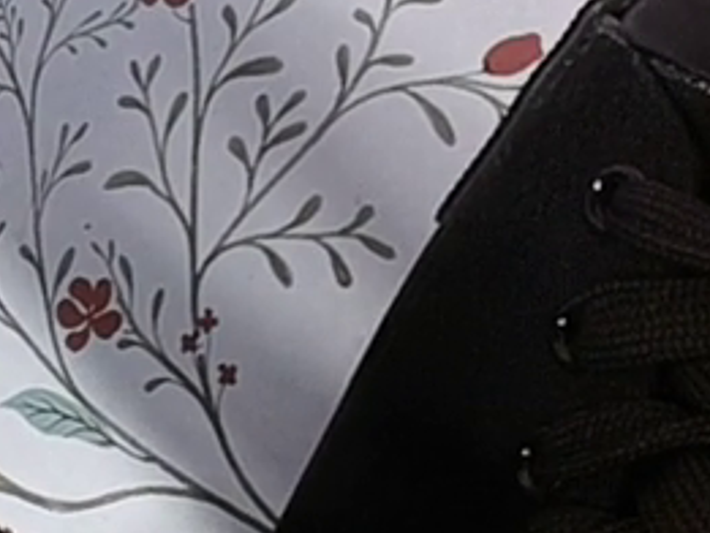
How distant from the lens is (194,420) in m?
0.166

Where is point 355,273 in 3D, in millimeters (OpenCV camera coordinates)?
(0, 1, 161)

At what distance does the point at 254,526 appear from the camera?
0.511ft

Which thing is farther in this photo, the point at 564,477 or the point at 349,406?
the point at 349,406

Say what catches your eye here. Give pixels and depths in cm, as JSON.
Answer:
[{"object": "black shoe", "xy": [700, 346], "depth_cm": 9.4}]

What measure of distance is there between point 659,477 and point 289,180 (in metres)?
0.098

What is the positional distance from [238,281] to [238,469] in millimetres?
34

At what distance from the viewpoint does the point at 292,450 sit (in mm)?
157

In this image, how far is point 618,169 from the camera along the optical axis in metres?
0.109

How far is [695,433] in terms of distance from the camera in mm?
90

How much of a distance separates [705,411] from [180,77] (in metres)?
0.132

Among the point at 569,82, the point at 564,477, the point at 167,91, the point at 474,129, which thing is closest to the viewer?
the point at 564,477

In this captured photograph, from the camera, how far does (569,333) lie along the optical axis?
0.352 feet

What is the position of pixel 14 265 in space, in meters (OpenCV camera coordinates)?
(-0.074, 0.000, 0.192)

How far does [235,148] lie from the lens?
0.177 meters

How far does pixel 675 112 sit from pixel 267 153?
0.285ft

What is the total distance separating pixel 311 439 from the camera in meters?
0.156

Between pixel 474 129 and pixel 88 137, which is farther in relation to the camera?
pixel 88 137
